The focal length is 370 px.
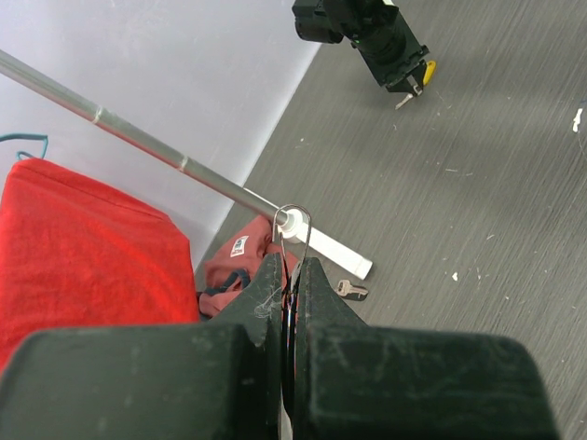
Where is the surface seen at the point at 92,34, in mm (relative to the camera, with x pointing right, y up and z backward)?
(-332, 305, -598)

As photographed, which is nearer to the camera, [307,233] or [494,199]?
[494,199]

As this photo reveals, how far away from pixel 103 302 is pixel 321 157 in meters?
0.438

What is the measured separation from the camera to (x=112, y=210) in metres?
0.544

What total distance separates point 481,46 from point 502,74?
72mm

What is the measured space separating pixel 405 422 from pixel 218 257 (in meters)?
0.701

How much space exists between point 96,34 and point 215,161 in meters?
0.310

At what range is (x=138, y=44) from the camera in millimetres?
640

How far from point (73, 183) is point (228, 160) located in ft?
1.145

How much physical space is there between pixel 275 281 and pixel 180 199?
712 mm

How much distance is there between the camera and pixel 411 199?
0.537 m

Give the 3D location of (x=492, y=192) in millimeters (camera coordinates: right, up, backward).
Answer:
(255, 35, -465)

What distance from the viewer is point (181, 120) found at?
72.7 cm

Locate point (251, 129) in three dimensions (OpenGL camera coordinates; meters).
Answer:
(-0.095, 0.204, -0.821)

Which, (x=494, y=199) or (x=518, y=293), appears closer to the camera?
(x=518, y=293)

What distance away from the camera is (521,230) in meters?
0.427

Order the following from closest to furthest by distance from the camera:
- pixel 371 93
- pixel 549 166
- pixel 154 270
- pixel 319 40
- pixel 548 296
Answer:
pixel 548 296 → pixel 549 166 → pixel 319 40 → pixel 154 270 → pixel 371 93

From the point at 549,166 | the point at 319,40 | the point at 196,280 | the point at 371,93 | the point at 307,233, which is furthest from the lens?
the point at 196,280

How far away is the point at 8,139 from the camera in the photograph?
530 mm

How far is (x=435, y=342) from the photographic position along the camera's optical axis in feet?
0.113

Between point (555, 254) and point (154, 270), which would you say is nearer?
point (555, 254)

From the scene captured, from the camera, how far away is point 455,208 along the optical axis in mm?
489

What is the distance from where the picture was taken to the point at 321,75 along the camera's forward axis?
0.787m
